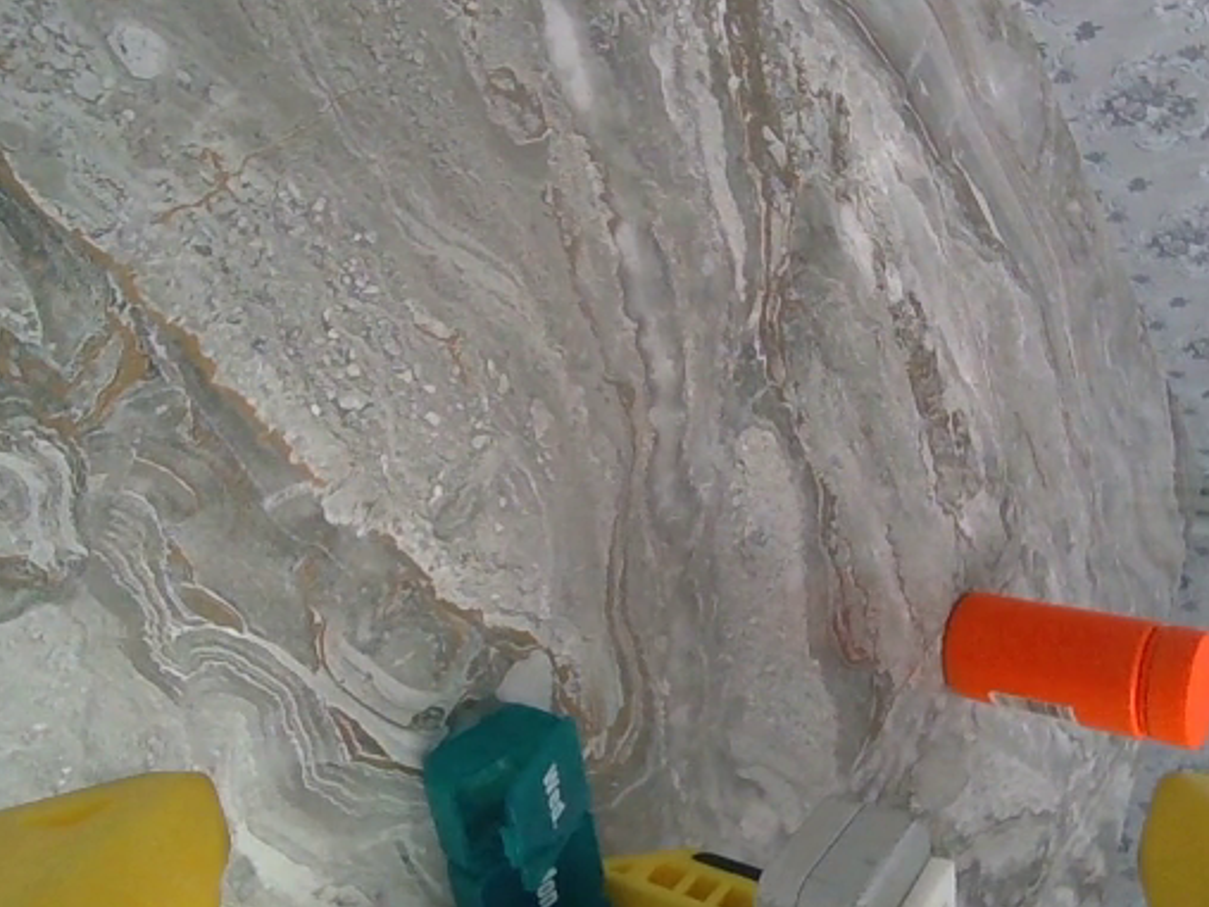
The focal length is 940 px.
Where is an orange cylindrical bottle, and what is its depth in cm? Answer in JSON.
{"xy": [1098, 670], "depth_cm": 40.1}
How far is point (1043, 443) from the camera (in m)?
0.526
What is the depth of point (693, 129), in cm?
30.3
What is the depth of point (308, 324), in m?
0.214
